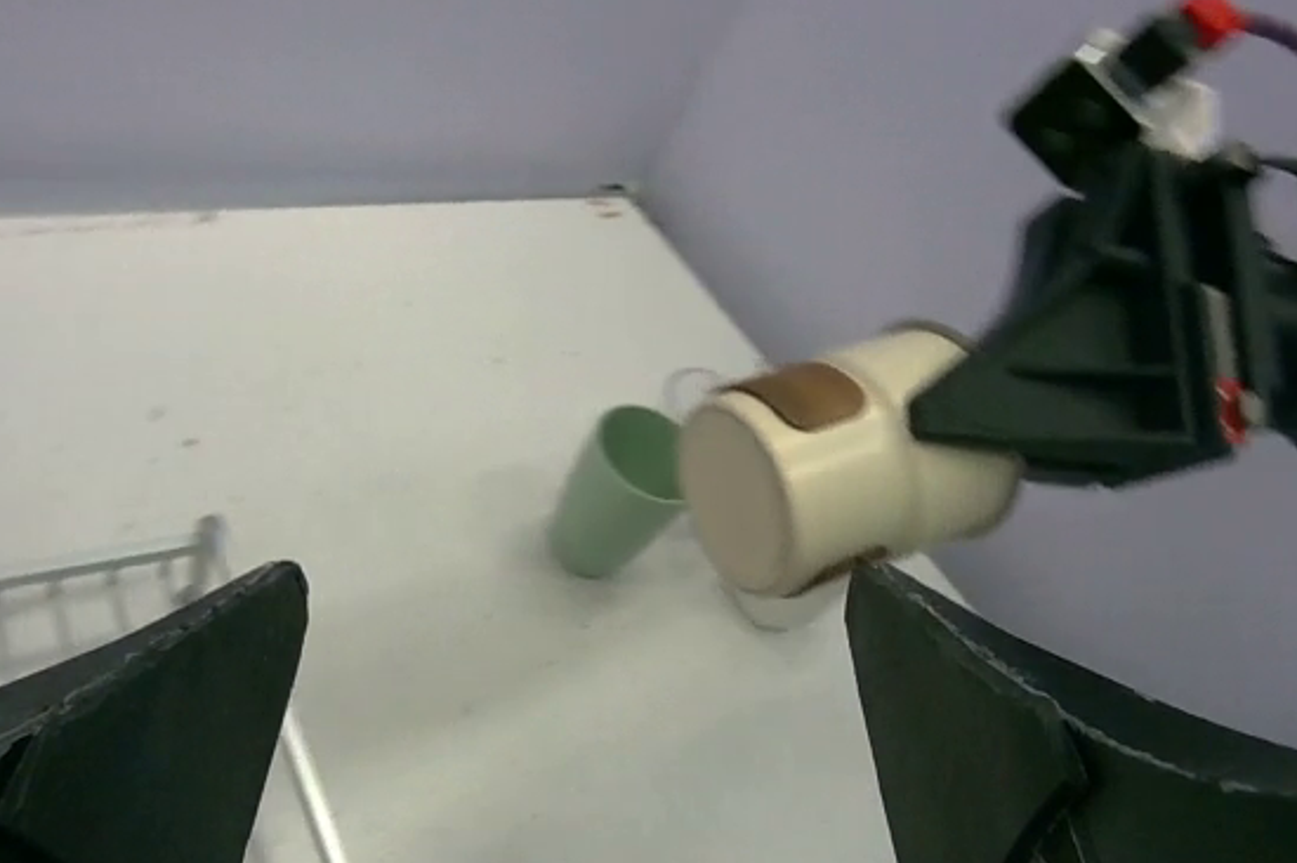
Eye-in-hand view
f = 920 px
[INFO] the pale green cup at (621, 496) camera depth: 0.548 meters
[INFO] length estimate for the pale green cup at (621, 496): 0.119 meters
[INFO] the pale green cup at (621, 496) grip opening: 0.070 meters
